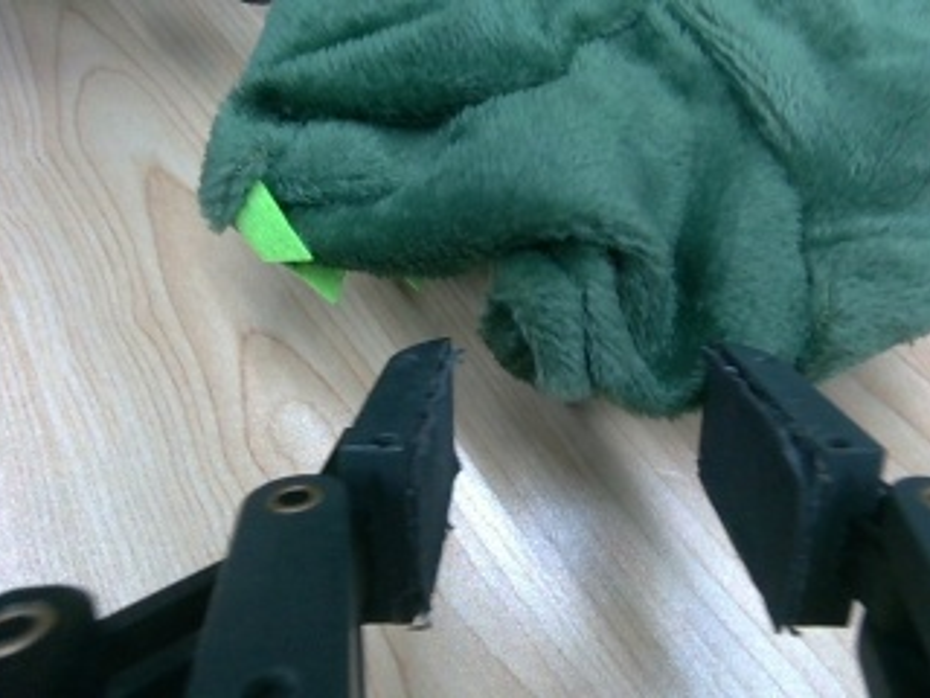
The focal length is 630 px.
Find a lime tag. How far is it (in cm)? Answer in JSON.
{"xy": [277, 237], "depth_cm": 10.8}
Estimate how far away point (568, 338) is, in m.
0.096
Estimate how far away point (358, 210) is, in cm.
10.6
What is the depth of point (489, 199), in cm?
9.3
